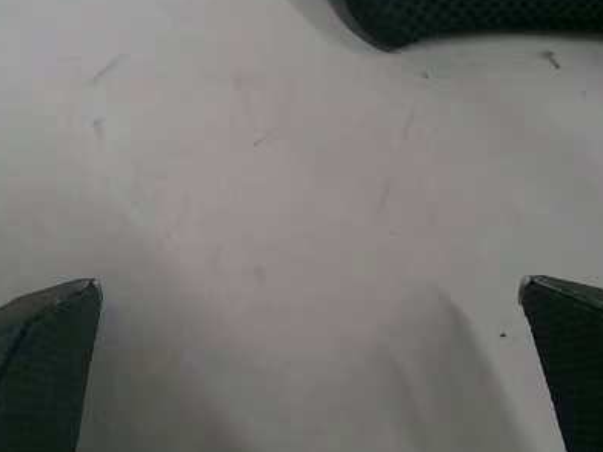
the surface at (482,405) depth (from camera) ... 11.4 centimeters
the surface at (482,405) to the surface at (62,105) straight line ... 10.3 centimeters
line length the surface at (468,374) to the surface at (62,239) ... 8.0 centimeters
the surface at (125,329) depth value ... 10.2 centimeters
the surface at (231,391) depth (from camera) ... 10.2 centimeters
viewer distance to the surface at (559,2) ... 20.3 centimeters
